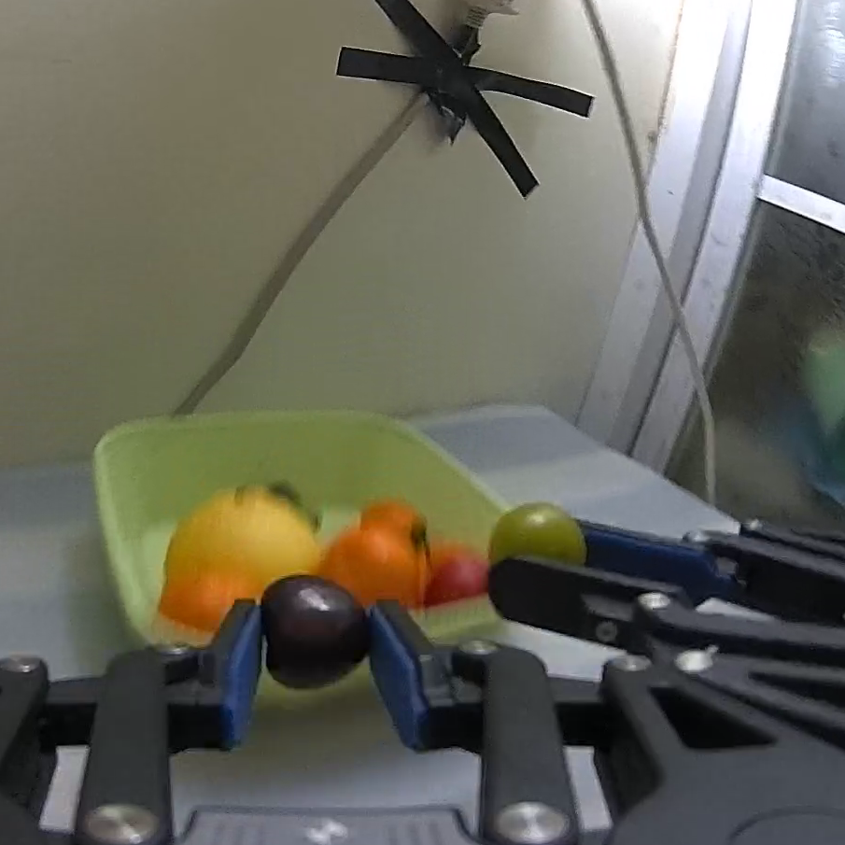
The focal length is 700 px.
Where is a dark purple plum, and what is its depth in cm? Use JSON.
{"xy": [315, 631], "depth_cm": 14.5}
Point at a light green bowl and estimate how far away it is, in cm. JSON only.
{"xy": [161, 458], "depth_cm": 34.3}
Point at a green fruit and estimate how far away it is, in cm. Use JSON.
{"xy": [537, 533], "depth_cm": 18.4}
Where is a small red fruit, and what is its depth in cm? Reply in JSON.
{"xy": [457, 580], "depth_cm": 25.6}
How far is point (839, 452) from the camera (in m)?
0.477
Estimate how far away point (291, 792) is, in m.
0.219
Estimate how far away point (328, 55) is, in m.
0.361
